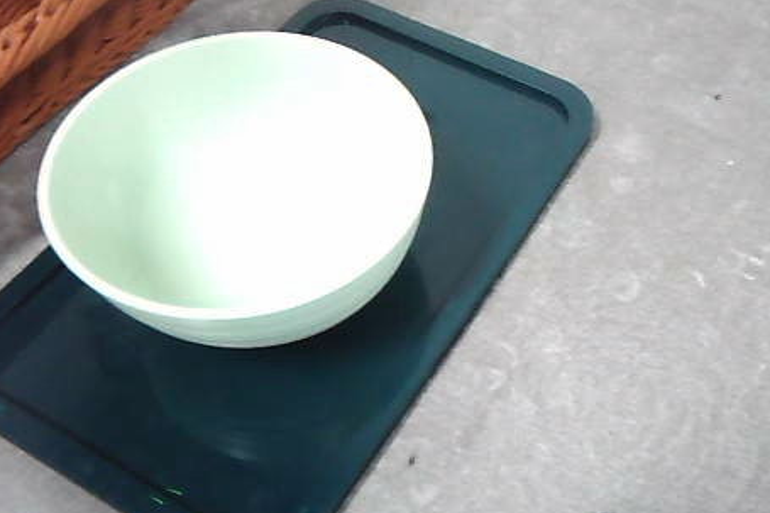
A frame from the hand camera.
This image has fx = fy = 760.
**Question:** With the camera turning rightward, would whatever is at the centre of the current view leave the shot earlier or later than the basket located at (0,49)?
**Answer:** later

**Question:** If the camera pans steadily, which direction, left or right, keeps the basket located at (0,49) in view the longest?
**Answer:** left

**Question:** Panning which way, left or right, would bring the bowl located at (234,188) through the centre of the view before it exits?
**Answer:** left

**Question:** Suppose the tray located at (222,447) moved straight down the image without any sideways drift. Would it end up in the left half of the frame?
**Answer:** yes

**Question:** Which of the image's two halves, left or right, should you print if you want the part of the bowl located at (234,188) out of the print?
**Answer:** right

